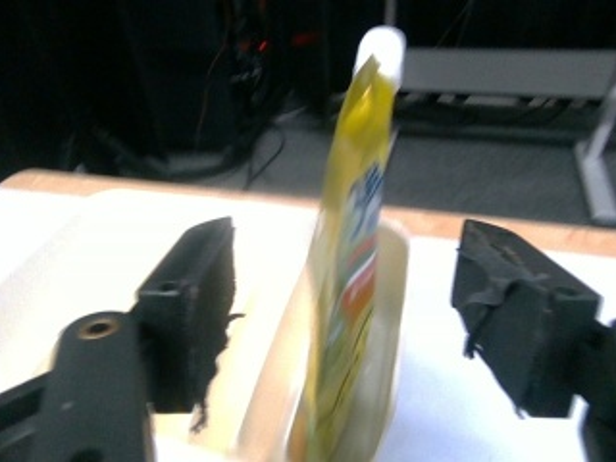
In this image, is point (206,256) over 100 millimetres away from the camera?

no

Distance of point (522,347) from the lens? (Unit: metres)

0.075 metres

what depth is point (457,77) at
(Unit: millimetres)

1563 millimetres

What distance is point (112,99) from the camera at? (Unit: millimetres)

1398 millimetres

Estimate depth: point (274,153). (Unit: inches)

68.3 inches

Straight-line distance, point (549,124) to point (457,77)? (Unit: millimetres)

571 millimetres

